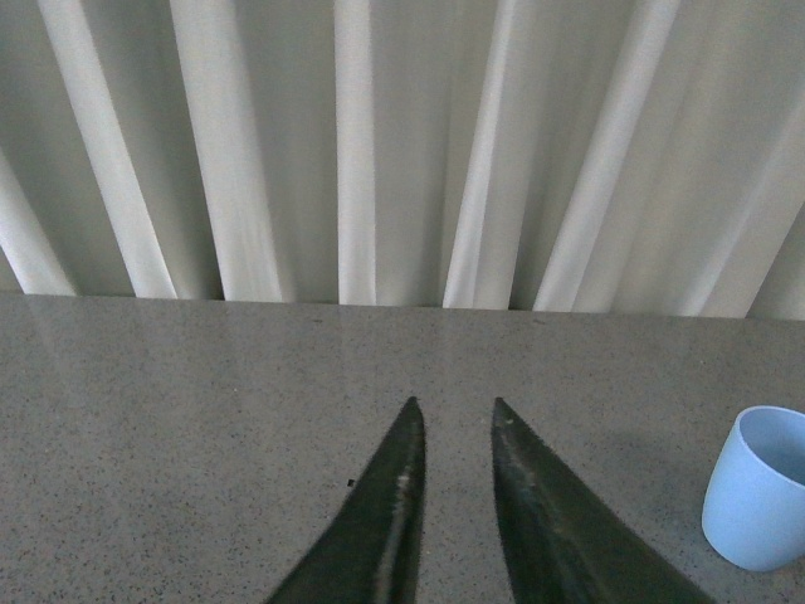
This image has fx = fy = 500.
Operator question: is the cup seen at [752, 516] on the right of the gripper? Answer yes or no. yes
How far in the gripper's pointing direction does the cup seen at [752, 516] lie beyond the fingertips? The along-axis distance from the fingertips to the cup seen at [752, 516] works out to 14.1 centimetres.
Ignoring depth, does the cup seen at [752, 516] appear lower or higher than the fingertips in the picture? The cup seen at [752, 516] is lower in the picture.
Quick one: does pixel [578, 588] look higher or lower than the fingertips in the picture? Pixel [578, 588] is lower in the picture.
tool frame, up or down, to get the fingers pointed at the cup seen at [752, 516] For pointing at the cup seen at [752, 516], the required vertical shift in the gripper's own frame is down.
